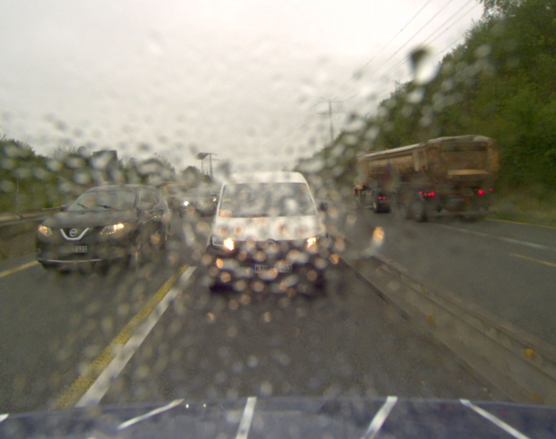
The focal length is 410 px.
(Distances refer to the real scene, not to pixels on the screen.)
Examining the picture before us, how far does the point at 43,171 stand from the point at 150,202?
62054 millimetres

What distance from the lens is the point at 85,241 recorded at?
7.20 meters

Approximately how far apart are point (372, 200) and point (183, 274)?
50.7 ft

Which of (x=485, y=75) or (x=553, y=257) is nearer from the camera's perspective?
(x=553, y=257)

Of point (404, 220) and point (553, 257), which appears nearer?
point (553, 257)

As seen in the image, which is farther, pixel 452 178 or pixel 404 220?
pixel 404 220

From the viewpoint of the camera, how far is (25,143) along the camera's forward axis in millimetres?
63966

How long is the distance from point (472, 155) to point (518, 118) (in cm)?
916

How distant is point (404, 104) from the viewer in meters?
45.0

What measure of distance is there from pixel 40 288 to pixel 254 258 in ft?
13.9

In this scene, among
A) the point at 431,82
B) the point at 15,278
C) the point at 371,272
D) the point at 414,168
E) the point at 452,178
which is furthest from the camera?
the point at 431,82

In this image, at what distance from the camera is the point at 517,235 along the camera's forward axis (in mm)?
12220

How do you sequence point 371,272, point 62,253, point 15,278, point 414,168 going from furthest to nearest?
point 414,168
point 15,278
point 62,253
point 371,272

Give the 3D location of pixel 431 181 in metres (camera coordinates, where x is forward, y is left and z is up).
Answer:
(15.31, -5.47, 1.40)

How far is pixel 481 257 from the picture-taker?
909 centimetres

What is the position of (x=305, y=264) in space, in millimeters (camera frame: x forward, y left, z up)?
(5514, -336, -573)

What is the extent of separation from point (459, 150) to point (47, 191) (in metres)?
61.3

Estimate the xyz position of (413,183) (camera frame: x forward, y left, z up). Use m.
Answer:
(17.34, -5.48, 1.51)

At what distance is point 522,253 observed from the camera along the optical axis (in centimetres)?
938

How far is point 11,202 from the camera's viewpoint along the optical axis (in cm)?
4533

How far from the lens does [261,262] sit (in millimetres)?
5321

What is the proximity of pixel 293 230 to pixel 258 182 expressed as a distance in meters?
1.71

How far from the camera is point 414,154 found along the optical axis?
1560 cm
